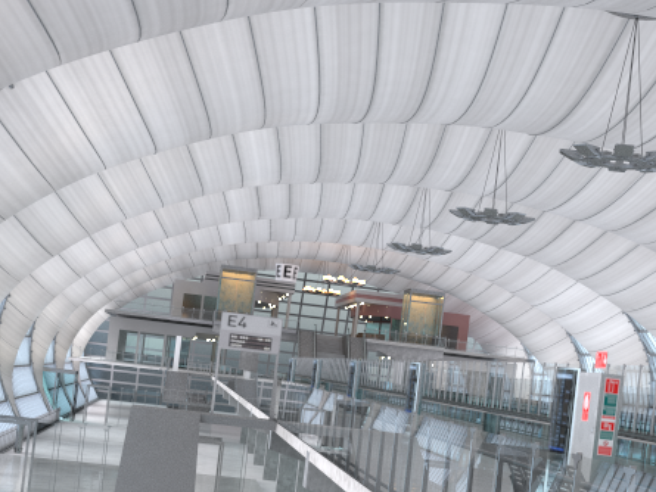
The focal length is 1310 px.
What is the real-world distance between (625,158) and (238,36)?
13330 millimetres

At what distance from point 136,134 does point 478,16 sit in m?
12.9

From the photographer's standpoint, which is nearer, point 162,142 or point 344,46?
point 344,46

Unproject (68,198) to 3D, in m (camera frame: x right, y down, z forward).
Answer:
(-12.38, -2.23, 63.64)

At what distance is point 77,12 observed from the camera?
2963 centimetres

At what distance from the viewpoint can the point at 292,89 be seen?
47.4 meters

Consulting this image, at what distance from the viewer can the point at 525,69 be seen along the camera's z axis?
1845 inches

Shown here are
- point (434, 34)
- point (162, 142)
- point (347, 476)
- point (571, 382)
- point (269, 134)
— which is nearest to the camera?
point (347, 476)

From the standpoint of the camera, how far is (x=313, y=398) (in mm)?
23959

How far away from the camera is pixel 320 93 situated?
1889 inches

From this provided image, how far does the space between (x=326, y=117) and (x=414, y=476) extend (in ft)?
126

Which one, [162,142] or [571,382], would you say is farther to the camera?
[162,142]

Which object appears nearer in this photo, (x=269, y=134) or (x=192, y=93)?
(x=192, y=93)

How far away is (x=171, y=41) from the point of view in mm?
43776

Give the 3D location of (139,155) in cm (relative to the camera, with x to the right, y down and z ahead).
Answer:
(-708, -337, 5017)

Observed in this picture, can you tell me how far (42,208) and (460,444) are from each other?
54.4m

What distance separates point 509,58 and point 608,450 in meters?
29.5

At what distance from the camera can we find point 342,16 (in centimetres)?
4399

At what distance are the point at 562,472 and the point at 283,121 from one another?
43263 mm

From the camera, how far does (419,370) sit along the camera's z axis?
33545 mm

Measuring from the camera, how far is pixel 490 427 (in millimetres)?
29803

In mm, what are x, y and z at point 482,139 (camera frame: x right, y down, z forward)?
(7563, -5173, 64161)

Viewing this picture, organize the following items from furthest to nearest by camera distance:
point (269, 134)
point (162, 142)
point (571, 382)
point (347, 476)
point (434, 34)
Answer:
1. point (269, 134)
2. point (162, 142)
3. point (434, 34)
4. point (571, 382)
5. point (347, 476)
